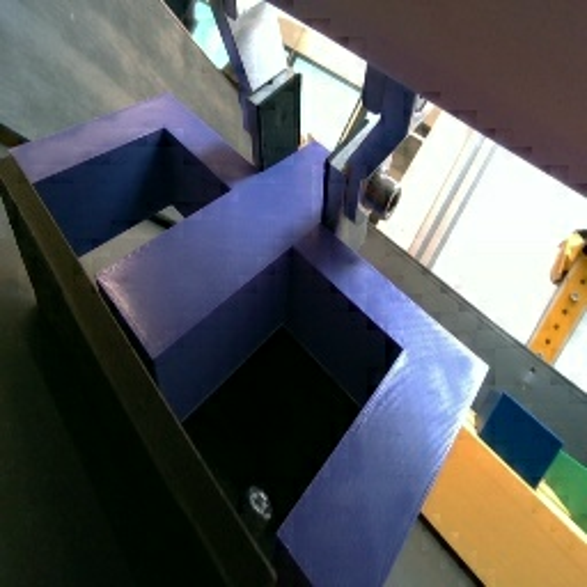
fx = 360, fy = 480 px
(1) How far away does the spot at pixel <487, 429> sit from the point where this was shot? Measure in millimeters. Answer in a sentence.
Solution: In camera coordinates, the spot at pixel <487, 429> has a depth of 229 mm.
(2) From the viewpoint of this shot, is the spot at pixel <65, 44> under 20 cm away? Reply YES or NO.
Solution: NO
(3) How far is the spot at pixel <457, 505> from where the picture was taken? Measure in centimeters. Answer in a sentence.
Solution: Looking through the camera, the spot at pixel <457, 505> is about 21.8 cm away.
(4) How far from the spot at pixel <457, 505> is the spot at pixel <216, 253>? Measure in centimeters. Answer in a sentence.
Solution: From the spot at pixel <216, 253> to the spot at pixel <457, 505> it is 19.7 cm.
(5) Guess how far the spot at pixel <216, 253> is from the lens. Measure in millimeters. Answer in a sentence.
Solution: The spot at pixel <216, 253> lies at roughly 112 mm from the camera.
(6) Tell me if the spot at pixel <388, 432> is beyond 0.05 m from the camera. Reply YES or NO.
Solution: YES
